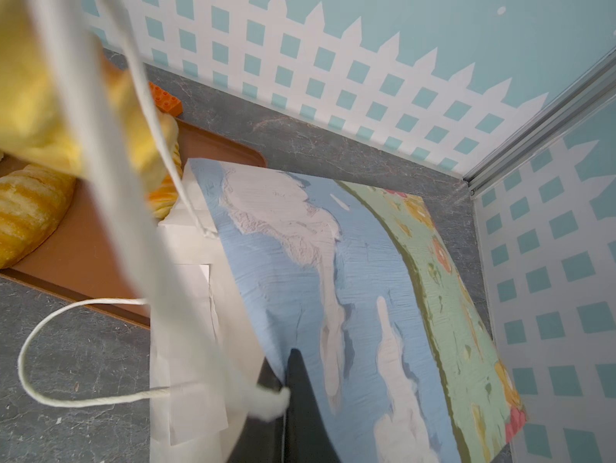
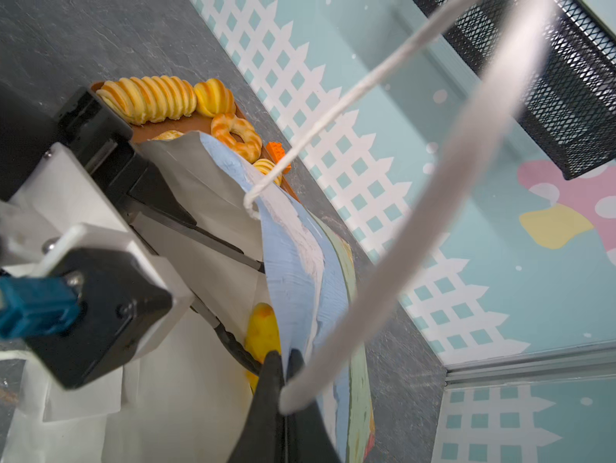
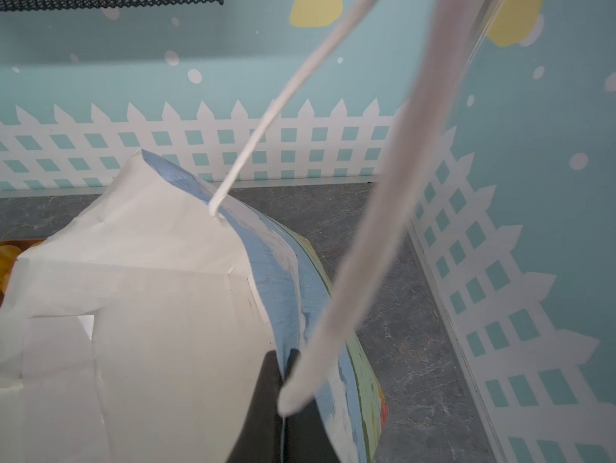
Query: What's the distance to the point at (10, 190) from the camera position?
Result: roughly 49.3 centimeters
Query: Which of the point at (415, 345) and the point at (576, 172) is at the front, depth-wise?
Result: the point at (576, 172)
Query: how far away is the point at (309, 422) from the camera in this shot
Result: roughly 6.6 centimeters
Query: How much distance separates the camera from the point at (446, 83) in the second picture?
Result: roughly 46.7 centimeters
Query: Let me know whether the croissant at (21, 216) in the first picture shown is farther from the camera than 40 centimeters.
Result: nope
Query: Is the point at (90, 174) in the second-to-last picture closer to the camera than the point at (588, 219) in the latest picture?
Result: yep
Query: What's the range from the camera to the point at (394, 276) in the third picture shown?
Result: roughly 45.8 centimeters
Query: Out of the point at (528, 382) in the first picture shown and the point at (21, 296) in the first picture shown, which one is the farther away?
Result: the point at (528, 382) in the first picture shown
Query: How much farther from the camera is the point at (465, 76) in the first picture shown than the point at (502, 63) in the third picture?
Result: 6.9 centimeters
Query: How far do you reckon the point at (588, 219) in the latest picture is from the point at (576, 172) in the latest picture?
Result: roughly 4.4 centimeters
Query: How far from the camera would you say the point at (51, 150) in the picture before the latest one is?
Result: roughly 10.7 centimeters
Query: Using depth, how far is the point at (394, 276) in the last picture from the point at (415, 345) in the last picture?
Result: roughly 10.1 centimeters
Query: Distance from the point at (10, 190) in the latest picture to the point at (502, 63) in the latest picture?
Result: roughly 90.4 centimeters
